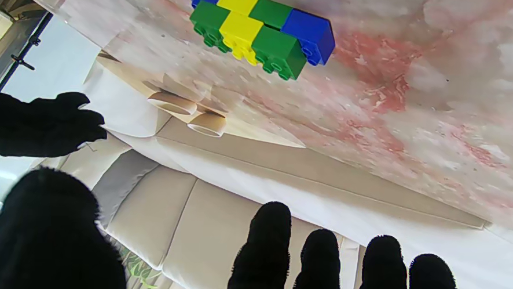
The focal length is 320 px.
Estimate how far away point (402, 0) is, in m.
0.176
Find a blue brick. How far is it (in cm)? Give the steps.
Position in the image: (306, 26)
Opposite edges: (284, 23), (333, 49)
Size in pixels = sqrt((333 - 284)^2 + (49 - 23)^2) = 55 px
Real size: about 4.0 cm
Depth = focal length * real size / size in pixels = 320 * 4.0 / 55 = 23.3 cm
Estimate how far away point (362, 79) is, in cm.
27.5
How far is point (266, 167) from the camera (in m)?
0.671
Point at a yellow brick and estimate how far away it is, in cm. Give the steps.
Position in the image: (241, 27)
Opposite edges: (234, 56), (248, 17)
Size in pixels = sqrt((248 - 234)^2 + (56 - 17)^2) = 41 px
Real size: about 3.0 cm
Depth = focal length * real size / size in pixels = 320 * 3.0 / 41 = 23.4 cm
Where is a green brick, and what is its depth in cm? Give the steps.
Position in the image: (277, 47)
Opposite edges: (253, 41), (303, 66)
Size in pixels = sqrt((303 - 253)^2 + (66 - 41)^2) = 56 px
Real size: about 4.1 cm
Depth = focal length * real size / size in pixels = 320 * 4.1 / 56 = 23.4 cm
